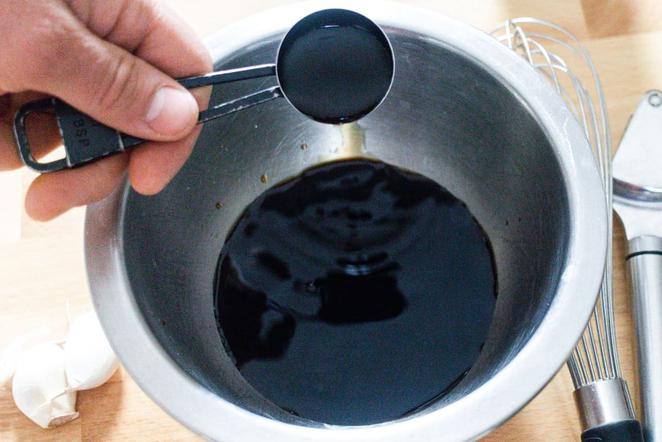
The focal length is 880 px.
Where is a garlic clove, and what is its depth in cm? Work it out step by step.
Position in the image: (43, 386)
Endpoints: (34, 346), (53, 426)
Size in the image = sqrt((53 - 34)^2 + (426 - 346)^2) = 82 px
Physical size: about 3.1 cm
Depth = focal length * physical size / size in the image = 880 * 3.1 / 82 = 33.3 cm
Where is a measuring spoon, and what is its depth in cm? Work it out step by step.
Position in the image: (302, 73)
Endpoints: (19, 150), (390, 52)
Size in the image = sqrt((390 - 19)^2 + (150 - 52)^2) = 384 px
Physical size: about 14.3 cm
Depth = focal length * physical size / size in the image = 880 * 14.3 / 384 = 32.8 cm
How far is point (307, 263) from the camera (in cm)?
35.9
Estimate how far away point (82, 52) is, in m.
0.279
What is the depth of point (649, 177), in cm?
35.1
